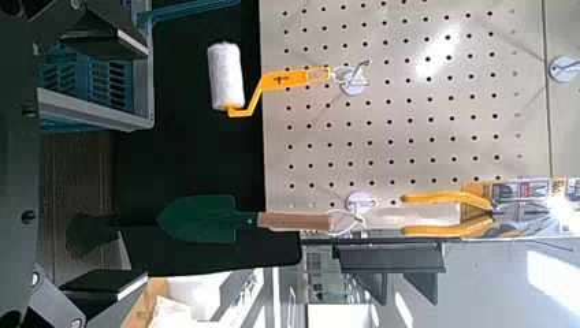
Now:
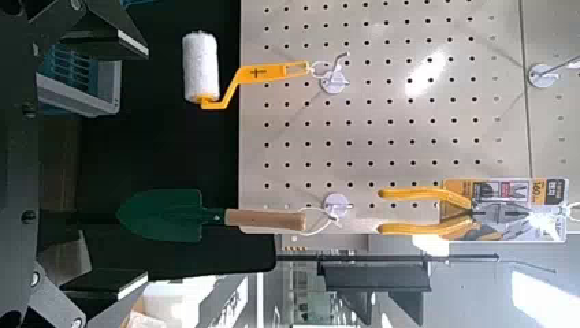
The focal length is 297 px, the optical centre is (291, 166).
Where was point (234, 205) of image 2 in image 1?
[262, 206]
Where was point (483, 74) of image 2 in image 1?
[503, 70]
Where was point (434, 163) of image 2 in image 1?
[453, 160]
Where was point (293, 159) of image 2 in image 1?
[316, 159]
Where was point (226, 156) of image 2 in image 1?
[251, 158]
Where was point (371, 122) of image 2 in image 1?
[391, 121]
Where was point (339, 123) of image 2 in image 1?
[360, 124]
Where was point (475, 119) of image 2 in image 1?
[494, 115]
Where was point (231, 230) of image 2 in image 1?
[261, 229]
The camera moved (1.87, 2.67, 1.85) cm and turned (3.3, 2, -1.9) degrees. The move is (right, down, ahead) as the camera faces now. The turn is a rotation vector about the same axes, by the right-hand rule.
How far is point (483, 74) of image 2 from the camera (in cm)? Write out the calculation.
Match in image 1: (503, 70)
Lens distortion: small
With the camera's turn undone = (503, 70) rotated by (-3.3, -2, 1.9) degrees = (487, 97)
Disparity in y = 97 - 74 = 23 px
Pixels from centre = 97 - 166 = -69 px
Depth = (focal length * move down - pixels from centre * move ahead) / disparity = (297 * 2.67 - (-69) * 1.85) / 23 = (792.99 - (-127.65)) / 23 = 920.64 / 23 = 40.0 cm
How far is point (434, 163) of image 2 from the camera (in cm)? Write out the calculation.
Match in image 1: (453, 160)
Lens distortion: small
With the camera's turn undone = (453, 160) rotated by (-3.3, -2, 1.9) degrees = (440, 182)
Disparity in y = 182 - 163 = 19 px
Pixels from centre = 182 - 166 = 16 px
Depth = (focal length * move down - pixels from centre * move ahead) / disparity = (297 * 2.67 - 16 * 1.85) / 19 = (792.99 - 29.6) / 19 = 763.39 / 19 = 40.2 cm
